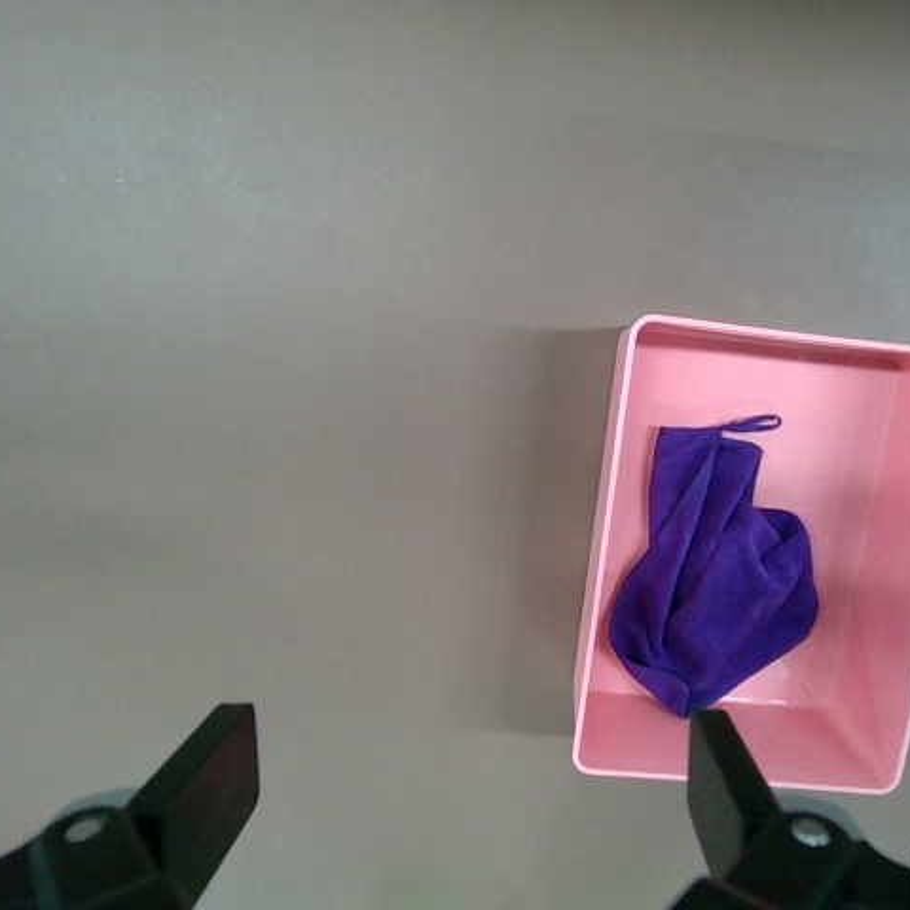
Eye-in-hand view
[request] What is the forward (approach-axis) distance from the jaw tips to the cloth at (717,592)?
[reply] 39.9 centimetres
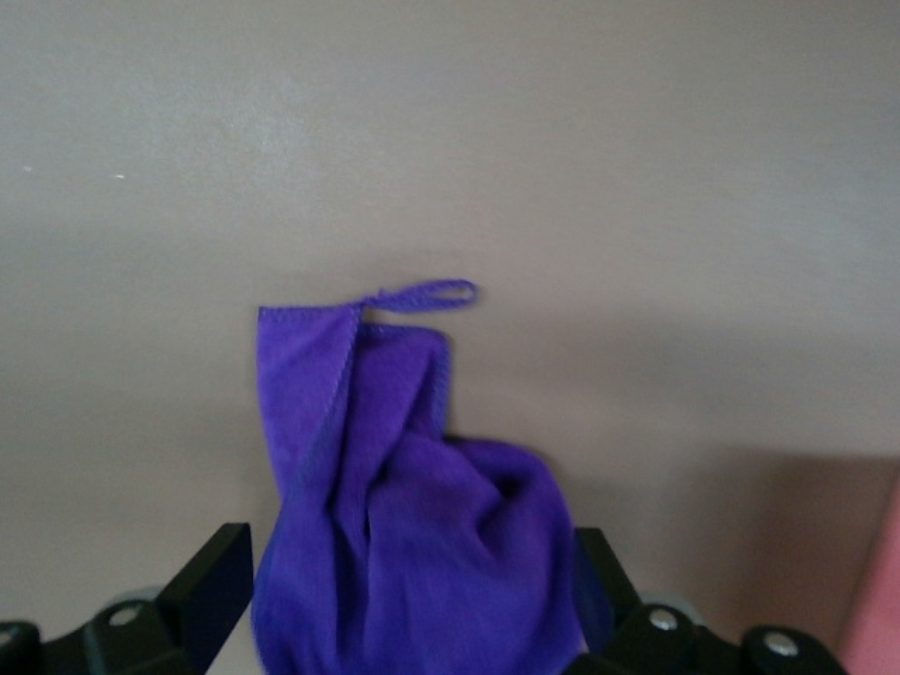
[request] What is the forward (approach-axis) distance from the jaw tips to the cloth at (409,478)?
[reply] 6.2 centimetres
